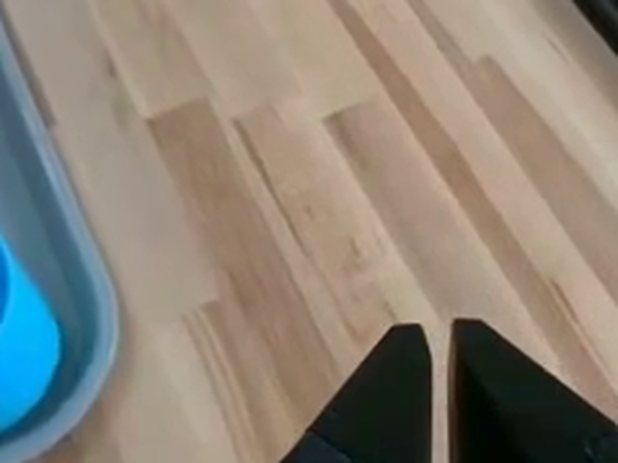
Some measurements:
Tell me the distance from the camera to the surface at (177, 1). In centimeters, please. A rough figure will do. Number only.
52

The surface at (510, 399) — depth? In centimeters, please. A rough figure will do. Number only.
8

Can you tell if the surface at (270, 358) is more than 90 cm away from the camera?
Nope

From the camera, how far is the surface at (580, 461)? In centimeters, please. A rough figure will do. Number only.
7

How far does the surface at (306, 459) lie from the point of view of this shot? In centimeters, please. A rough figure will do. Number only.
7

